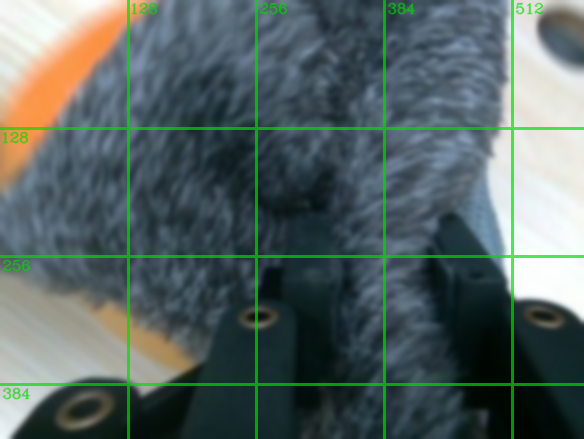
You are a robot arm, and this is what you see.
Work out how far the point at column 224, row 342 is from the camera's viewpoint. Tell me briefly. I'd estimate 6.7cm.
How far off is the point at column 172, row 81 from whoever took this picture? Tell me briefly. Somewhere near 8.9cm.
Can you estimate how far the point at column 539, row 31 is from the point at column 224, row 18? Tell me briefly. Approximately 27.2cm.
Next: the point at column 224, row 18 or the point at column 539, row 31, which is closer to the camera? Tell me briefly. The point at column 224, row 18 is closer to the camera.
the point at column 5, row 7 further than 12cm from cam Yes.
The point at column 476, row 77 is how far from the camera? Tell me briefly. The point at column 476, row 77 sits about 8.9cm away.
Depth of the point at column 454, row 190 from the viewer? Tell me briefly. Maybe 9.0cm.
